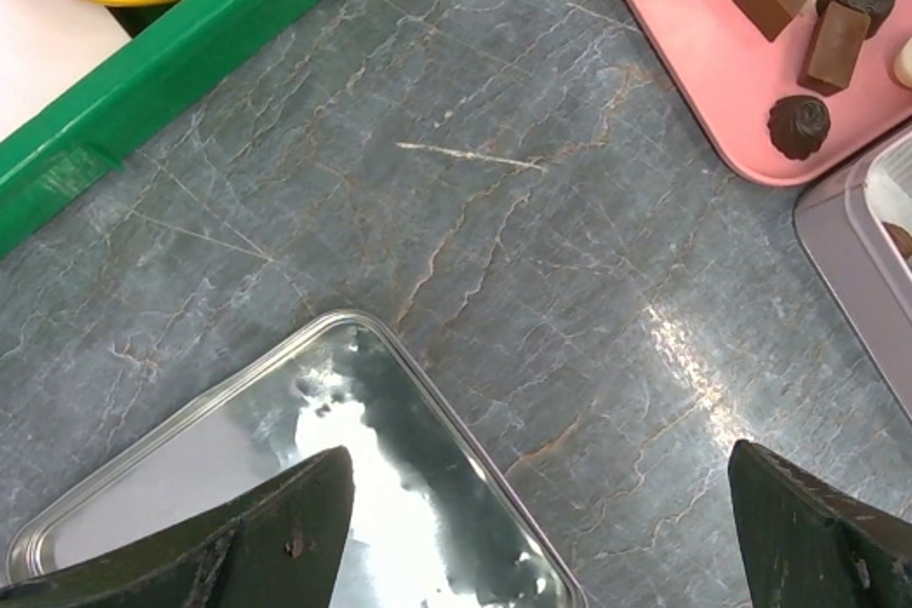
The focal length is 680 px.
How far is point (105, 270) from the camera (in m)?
0.29
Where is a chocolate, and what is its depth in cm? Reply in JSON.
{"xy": [799, 124], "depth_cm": 30.9}
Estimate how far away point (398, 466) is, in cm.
30.4
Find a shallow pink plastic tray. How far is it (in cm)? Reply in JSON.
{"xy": [733, 75], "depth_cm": 31.9}
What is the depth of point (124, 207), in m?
0.29
